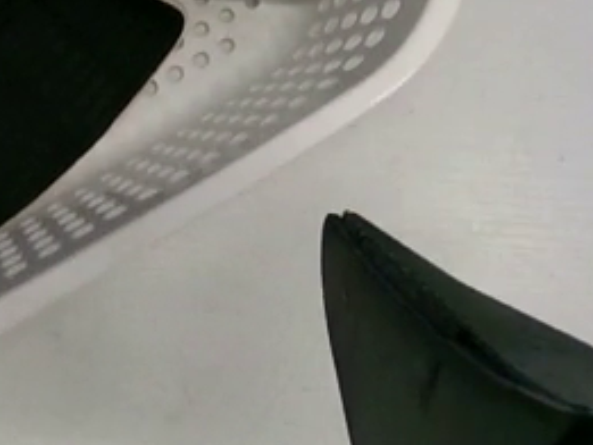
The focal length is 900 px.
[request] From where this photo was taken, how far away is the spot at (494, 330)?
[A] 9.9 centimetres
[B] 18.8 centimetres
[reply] A
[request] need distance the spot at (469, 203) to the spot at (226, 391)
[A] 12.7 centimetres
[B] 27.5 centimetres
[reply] A
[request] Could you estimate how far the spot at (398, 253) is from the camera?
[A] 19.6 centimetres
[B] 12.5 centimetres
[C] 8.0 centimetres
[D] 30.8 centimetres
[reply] B
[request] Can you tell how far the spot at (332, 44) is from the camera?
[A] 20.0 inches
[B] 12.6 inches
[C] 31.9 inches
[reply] B
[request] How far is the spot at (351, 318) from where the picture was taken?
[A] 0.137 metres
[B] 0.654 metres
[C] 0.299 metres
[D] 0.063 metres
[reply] A
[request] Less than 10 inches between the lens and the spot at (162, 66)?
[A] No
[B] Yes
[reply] A
